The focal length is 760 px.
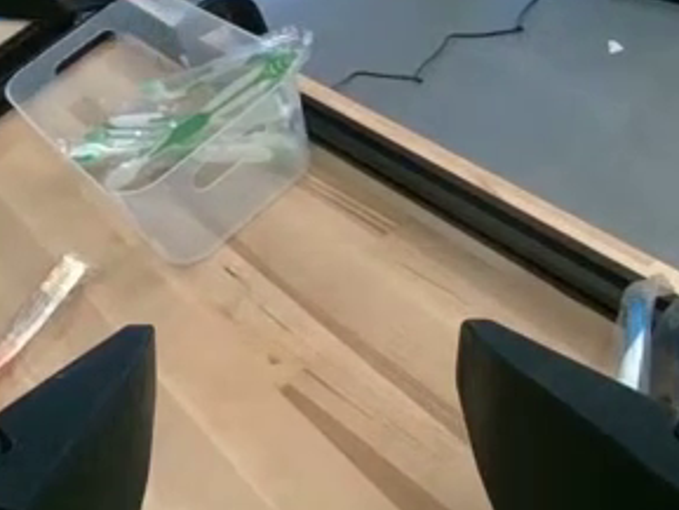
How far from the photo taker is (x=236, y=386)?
0.420 metres

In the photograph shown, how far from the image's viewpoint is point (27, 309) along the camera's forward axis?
48.9cm

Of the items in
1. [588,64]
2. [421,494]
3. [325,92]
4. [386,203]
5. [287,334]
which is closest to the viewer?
[421,494]

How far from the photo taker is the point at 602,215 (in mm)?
1500

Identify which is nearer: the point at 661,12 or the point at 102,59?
the point at 102,59

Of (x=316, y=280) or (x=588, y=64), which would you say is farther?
(x=588, y=64)

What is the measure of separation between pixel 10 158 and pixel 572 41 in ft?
4.972

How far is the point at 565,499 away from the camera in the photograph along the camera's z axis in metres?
0.082

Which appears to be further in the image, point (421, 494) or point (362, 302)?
point (362, 302)

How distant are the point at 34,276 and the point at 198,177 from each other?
137 mm

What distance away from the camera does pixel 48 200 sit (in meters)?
0.555

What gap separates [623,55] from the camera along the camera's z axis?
68.65 inches

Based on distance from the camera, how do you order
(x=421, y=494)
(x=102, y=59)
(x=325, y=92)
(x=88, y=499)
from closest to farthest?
(x=88, y=499)
(x=421, y=494)
(x=325, y=92)
(x=102, y=59)

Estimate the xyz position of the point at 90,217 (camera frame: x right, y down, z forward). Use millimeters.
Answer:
(-180, -27, 530)

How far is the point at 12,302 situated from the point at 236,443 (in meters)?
0.205

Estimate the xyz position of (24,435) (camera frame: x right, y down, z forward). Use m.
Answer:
(-0.029, 0.017, 0.067)

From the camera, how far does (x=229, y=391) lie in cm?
41.9

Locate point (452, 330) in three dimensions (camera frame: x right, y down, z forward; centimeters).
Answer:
(5.8, 3.9, 41.3)

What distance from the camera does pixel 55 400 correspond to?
0.247 ft

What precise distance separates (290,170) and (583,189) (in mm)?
1162

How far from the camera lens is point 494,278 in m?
0.427

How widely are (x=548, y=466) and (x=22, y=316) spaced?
0.464 metres

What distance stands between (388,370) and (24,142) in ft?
1.263
